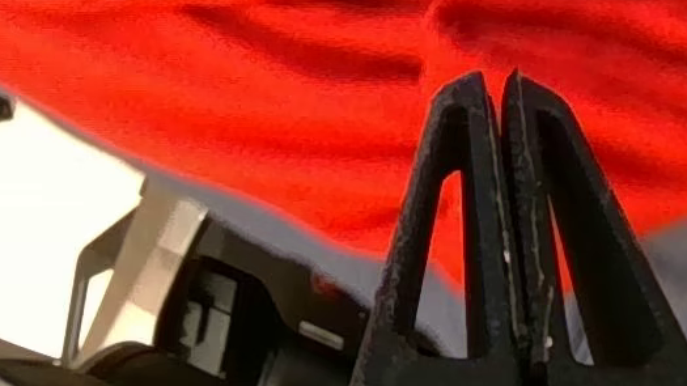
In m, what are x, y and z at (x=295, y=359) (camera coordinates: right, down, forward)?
(-0.038, 0.136, 0.717)

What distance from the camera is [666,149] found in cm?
20.4

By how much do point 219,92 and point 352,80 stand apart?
5.2 cm

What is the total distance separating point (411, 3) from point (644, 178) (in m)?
0.08

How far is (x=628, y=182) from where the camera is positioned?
21.6cm

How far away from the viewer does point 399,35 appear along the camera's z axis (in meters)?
0.24

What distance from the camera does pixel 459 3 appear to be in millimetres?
231

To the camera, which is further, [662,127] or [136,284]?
[136,284]

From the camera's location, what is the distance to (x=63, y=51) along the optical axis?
31.2cm

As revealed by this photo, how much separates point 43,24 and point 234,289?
448 millimetres

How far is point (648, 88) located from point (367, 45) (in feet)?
0.27

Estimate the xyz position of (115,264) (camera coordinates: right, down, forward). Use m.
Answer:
(-0.200, 0.062, 0.779)

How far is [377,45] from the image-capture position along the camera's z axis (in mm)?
246

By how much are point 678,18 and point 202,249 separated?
1.950ft

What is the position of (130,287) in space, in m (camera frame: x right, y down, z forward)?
(-0.186, 0.082, 0.774)

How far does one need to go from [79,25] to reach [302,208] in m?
0.11

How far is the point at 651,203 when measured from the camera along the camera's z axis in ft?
0.70

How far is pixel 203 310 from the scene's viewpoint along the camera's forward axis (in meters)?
0.76

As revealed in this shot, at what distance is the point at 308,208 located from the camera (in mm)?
288
